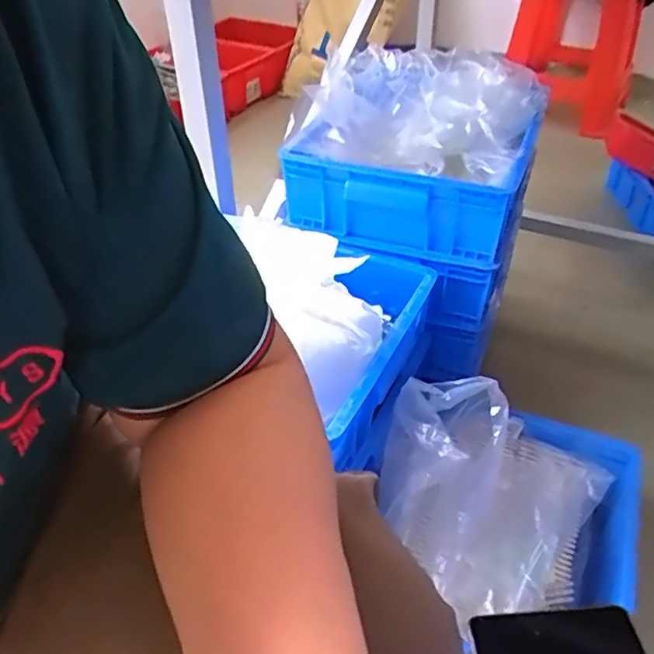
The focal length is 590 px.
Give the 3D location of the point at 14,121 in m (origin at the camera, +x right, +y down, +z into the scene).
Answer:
(-0.098, -0.065, 0.184)

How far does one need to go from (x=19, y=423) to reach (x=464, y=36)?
1.817 meters

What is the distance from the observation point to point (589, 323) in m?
1.132

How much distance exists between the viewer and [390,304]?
2.523ft

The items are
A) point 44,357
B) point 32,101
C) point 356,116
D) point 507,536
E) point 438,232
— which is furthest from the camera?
point 356,116

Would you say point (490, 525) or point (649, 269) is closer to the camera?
point (490, 525)

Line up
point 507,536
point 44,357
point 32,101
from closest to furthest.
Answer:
point 32,101
point 44,357
point 507,536

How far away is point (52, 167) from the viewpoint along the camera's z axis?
19.7 centimetres

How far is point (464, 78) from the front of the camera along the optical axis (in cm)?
81.6

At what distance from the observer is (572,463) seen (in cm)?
76.1

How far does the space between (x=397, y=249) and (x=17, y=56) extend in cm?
60.1

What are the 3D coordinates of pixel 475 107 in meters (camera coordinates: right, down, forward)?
(0.199, -0.294, 0.785)

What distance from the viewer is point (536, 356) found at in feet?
4.200

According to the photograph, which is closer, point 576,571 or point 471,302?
point 576,571

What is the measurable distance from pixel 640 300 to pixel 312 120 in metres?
0.701

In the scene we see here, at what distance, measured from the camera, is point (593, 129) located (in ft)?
4.979

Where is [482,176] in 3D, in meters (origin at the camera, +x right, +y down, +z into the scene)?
(0.188, -0.181, 0.706)

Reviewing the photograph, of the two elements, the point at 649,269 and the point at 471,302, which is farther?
the point at 649,269

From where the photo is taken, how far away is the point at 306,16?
166.9cm

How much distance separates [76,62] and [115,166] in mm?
36

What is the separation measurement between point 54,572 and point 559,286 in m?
1.041

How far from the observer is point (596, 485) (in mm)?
727

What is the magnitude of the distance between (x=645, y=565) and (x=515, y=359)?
2.012ft
